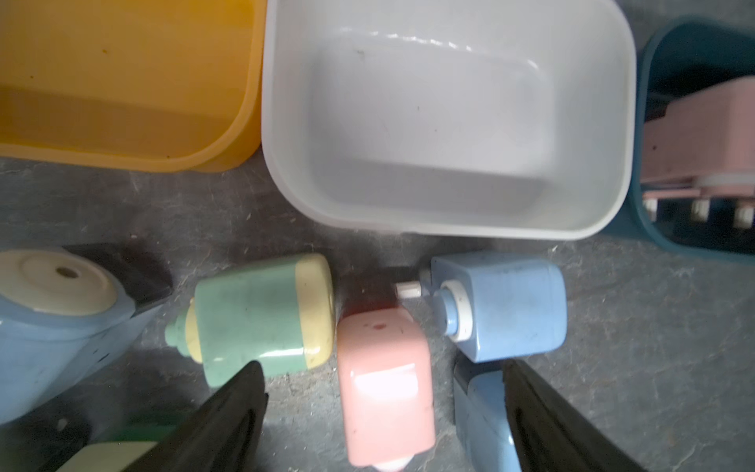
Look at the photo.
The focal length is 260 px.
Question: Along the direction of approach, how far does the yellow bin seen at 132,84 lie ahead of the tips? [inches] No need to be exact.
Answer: 6 inches

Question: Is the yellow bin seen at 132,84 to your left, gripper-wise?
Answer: yep

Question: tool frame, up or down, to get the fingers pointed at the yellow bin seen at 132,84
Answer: up

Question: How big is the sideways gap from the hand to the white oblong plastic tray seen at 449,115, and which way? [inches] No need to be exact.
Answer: 2 inches right

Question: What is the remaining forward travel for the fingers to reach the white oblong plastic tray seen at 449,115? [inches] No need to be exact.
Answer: 7 inches

